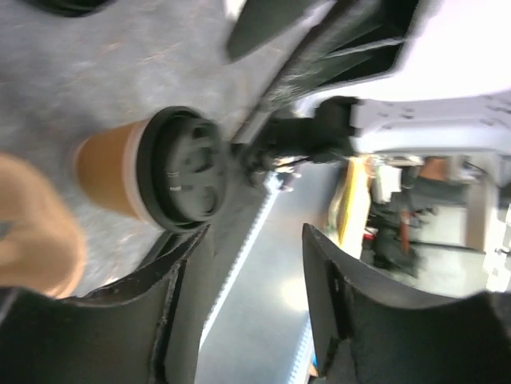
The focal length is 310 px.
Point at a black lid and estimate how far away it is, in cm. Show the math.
Pixel: (181, 162)
Opposite edges: (182, 107), (182, 231)
Apparent span = 231 - 107 = 124 px
Real span ~ 8.4 cm
Distance from the camera = focal length * real span / apparent span = 310 * 8.4 / 124 = 21.0 cm
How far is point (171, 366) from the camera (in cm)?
7.9
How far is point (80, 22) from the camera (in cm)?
24.8
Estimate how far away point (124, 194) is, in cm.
19.6
